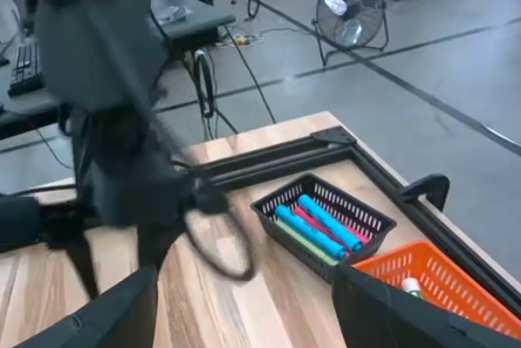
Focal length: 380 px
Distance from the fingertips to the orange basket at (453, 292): 388 mm.
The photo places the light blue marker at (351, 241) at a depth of 473 mm.
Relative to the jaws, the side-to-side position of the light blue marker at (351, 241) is 168 mm to the right.
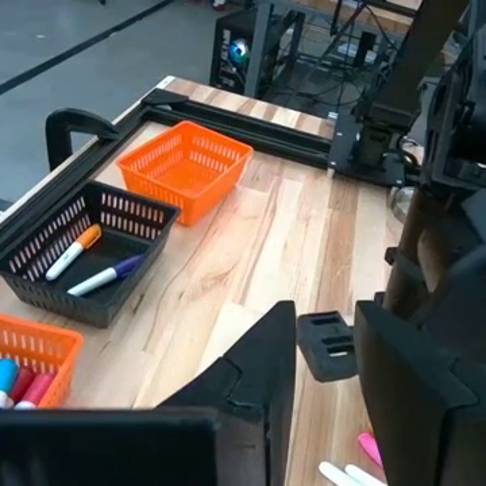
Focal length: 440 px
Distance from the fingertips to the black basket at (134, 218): 424 mm.
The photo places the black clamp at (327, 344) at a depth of 325 mm.
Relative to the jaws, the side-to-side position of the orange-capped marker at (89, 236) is 227 mm to the left.
